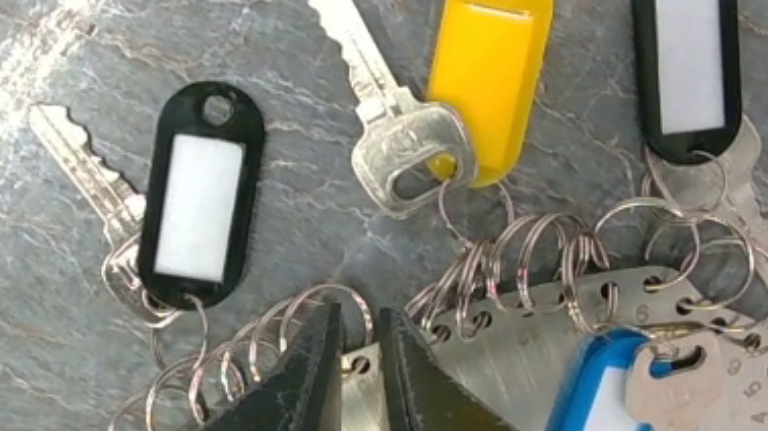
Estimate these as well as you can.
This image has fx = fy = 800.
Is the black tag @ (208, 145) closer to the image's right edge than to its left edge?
no
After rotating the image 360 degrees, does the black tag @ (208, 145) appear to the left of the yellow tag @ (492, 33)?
yes
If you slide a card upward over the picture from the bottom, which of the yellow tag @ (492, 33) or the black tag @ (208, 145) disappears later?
the yellow tag
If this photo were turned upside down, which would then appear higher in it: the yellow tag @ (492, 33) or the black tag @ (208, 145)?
the black tag
